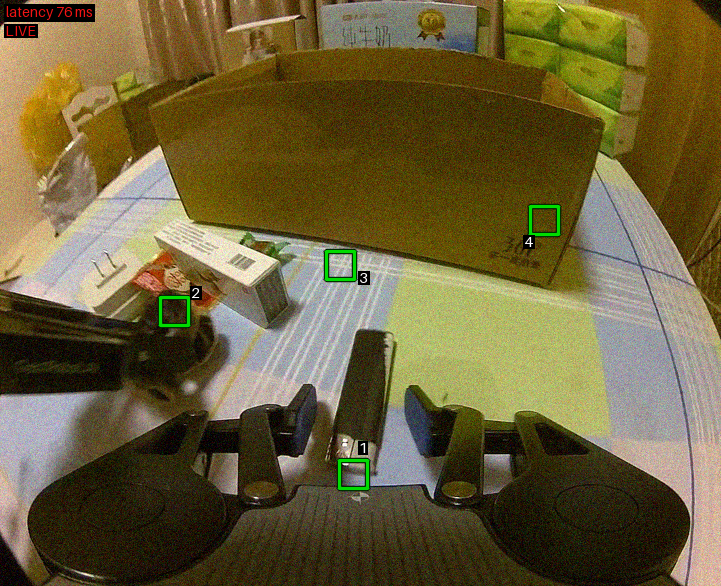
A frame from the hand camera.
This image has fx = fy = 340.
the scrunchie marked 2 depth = 164 mm
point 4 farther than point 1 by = 35 mm
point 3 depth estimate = 252 mm
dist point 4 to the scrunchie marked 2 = 226 mm
